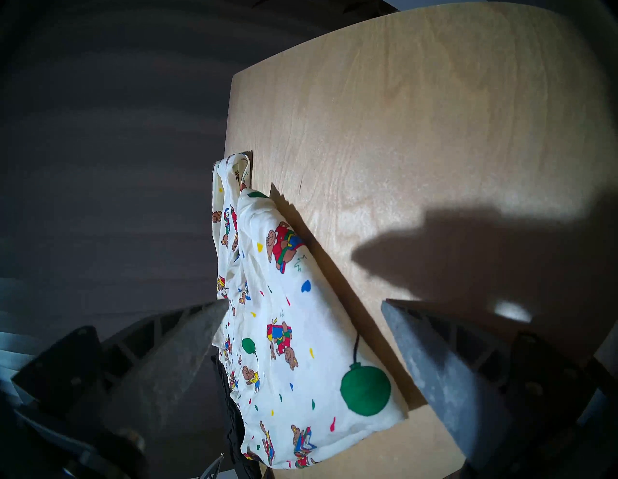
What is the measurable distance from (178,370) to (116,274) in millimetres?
1309

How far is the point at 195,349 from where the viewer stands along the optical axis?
8.5 cm

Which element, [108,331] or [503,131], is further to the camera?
[108,331]

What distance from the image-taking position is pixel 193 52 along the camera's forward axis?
753 millimetres

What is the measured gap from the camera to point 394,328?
10.1 cm

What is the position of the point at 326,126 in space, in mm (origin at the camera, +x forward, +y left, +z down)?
(163, -15, -79)

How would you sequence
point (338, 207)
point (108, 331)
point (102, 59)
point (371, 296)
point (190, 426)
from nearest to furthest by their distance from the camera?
point (371, 296)
point (338, 207)
point (102, 59)
point (108, 331)
point (190, 426)

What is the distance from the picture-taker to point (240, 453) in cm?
45.8

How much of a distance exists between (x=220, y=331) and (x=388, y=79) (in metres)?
0.598

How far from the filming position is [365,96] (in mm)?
128

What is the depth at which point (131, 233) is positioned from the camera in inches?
38.80

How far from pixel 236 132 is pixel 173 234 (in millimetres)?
843

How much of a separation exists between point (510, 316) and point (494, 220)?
0.034 m

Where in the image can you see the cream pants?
(301, 334)

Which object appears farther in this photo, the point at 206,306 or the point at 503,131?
the point at 206,306

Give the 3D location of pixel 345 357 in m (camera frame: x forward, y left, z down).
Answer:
(0.119, -0.021, 0.062)

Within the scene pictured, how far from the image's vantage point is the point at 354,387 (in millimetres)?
109

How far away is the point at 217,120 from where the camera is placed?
909 millimetres
